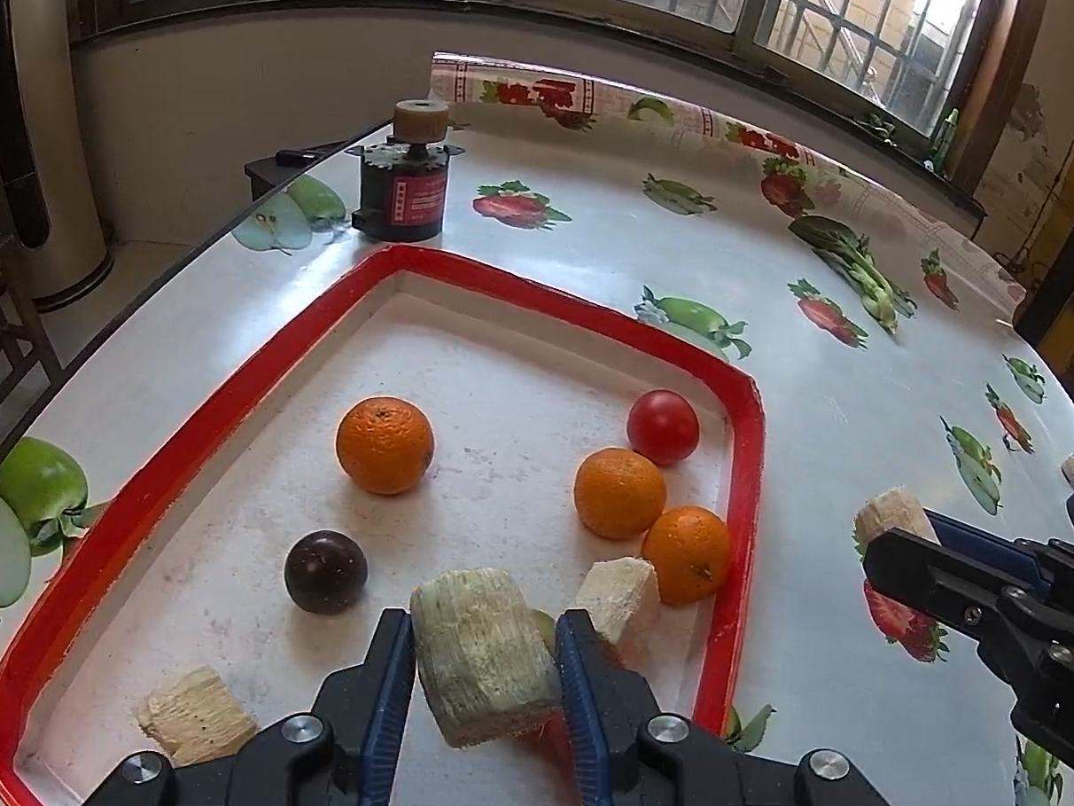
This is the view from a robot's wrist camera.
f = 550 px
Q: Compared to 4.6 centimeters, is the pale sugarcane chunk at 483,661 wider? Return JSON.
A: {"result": false}
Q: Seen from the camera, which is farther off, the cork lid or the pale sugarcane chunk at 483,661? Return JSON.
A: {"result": "cork lid"}
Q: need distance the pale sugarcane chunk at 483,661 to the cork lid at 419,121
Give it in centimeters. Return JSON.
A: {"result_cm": 30.1}
